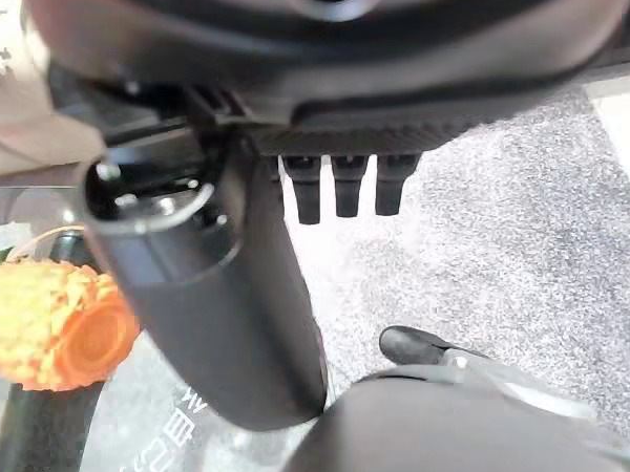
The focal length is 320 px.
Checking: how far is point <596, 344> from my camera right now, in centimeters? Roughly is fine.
50 cm
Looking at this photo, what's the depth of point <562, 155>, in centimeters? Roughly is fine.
55 cm
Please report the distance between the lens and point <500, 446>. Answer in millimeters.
109 mm
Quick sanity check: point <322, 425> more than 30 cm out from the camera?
no
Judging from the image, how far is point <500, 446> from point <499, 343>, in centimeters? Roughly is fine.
51 cm
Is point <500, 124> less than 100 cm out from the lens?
yes
